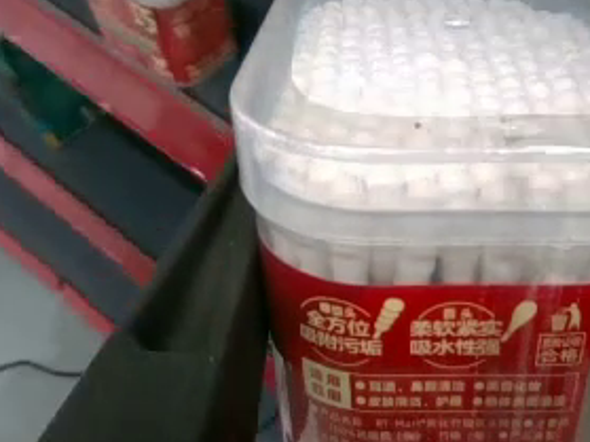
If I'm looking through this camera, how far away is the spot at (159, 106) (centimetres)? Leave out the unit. 45
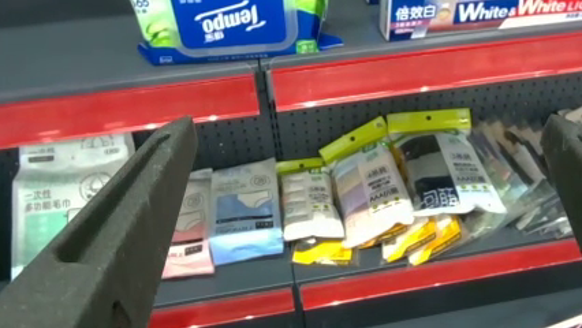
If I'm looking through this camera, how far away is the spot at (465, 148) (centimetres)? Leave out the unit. 76
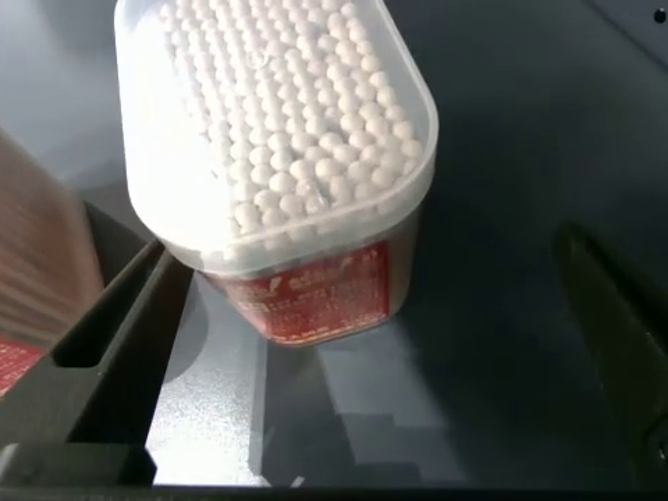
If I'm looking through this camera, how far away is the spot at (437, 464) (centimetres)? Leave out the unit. 14
